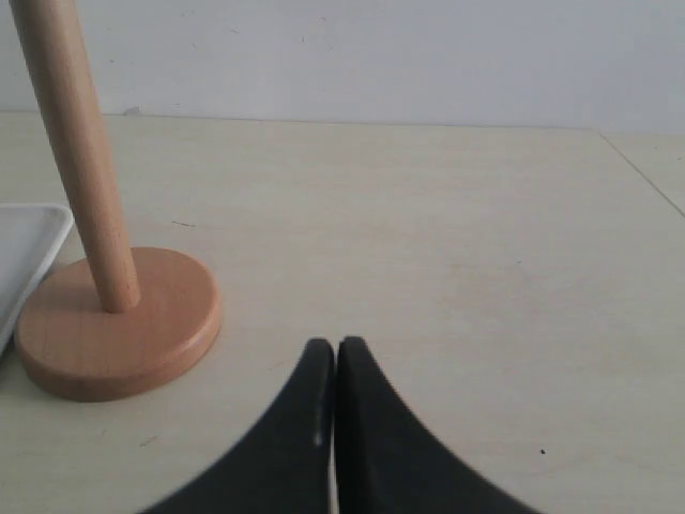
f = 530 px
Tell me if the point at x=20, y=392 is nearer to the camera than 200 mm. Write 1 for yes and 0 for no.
0
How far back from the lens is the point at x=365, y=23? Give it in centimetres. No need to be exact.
Around 60 cm.
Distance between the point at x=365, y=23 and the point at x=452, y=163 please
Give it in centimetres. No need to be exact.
19 cm or so.
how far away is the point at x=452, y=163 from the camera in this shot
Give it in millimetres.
That's 590 mm.
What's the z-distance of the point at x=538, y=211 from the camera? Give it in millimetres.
The camera is 511 mm from the point at x=538, y=211.
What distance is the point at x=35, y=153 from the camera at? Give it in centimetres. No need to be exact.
It's about 57 cm away.
